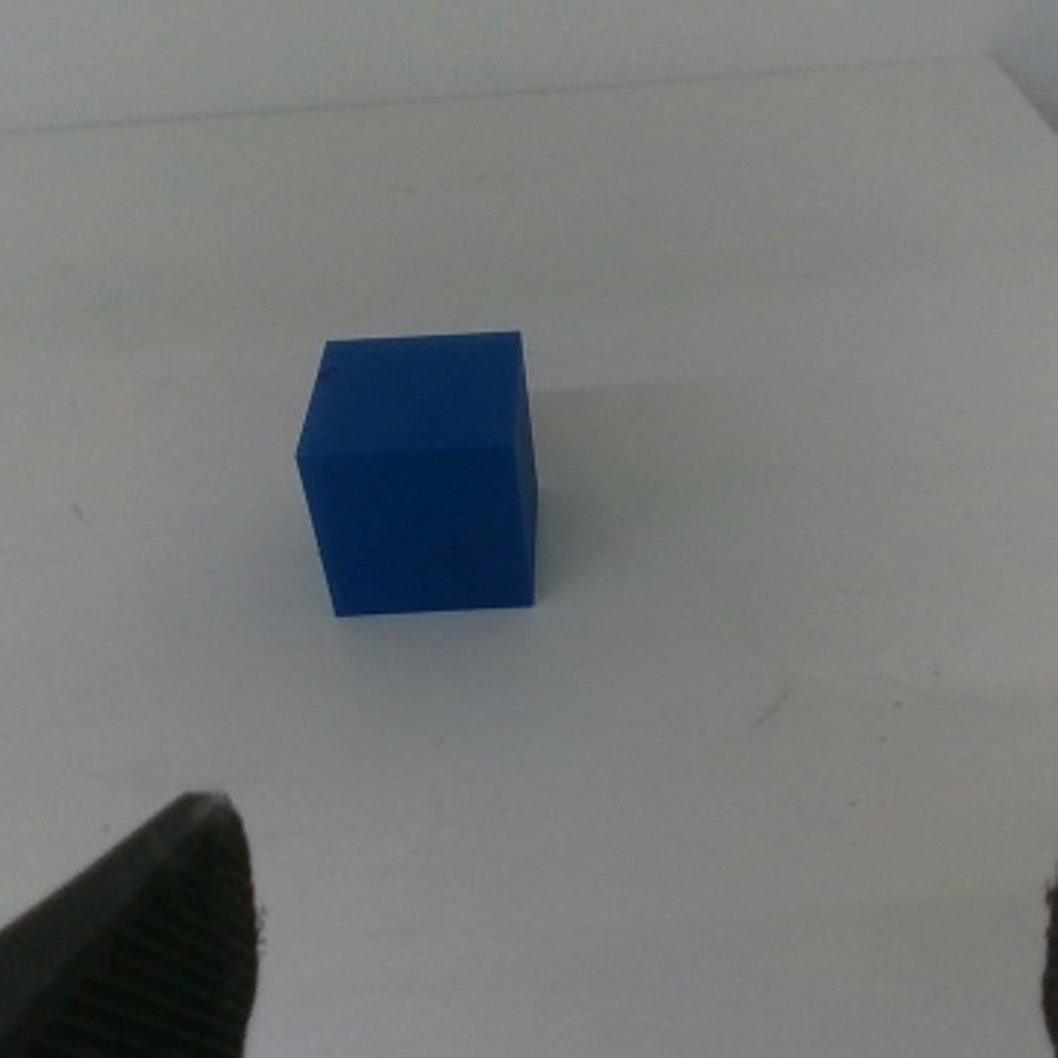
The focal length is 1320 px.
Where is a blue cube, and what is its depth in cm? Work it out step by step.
Location: (415, 468)
Edges: (410, 336), (424, 612)
Size in the image = sqrt((424 - 410)^2 + (612 - 336)^2) = 276 px
Actual size: about 6.9 cm
Depth = focal length * actual size / size in the image = 1320 * 6.9 / 276 = 33.0 cm
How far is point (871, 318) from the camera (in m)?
0.433
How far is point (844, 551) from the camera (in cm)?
34.3
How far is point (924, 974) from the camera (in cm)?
24.7
